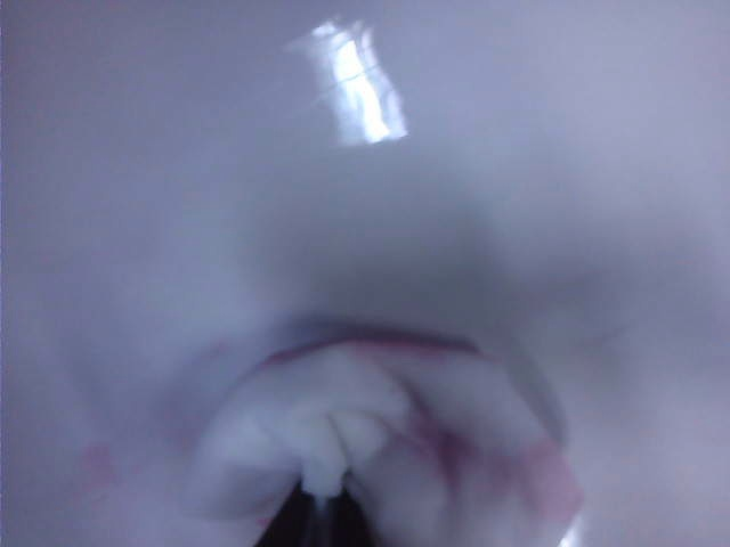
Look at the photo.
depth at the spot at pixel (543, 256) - 0.09 m.
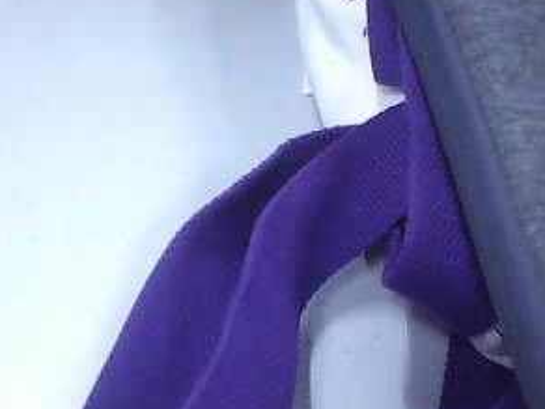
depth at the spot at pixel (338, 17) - 0.32 m.
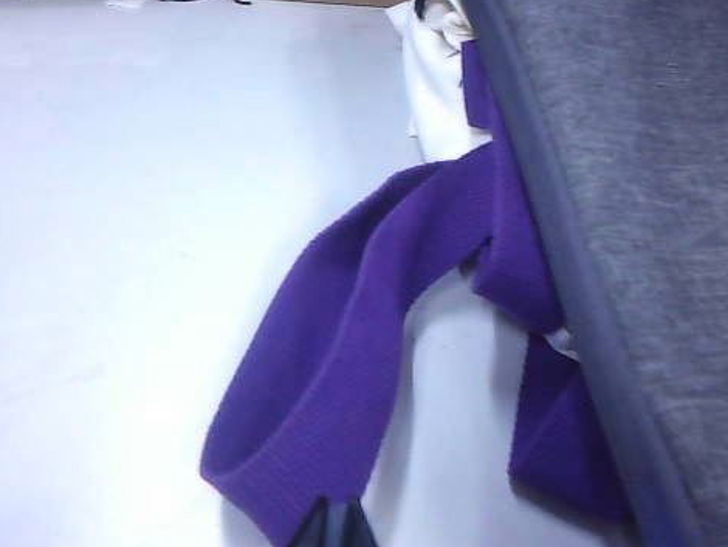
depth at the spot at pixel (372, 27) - 0.44 m.
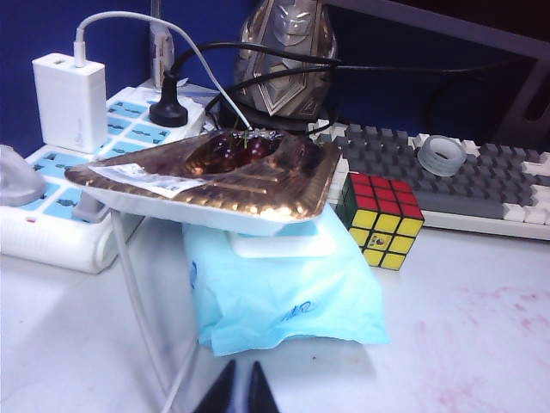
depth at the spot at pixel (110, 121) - 0.38 m.
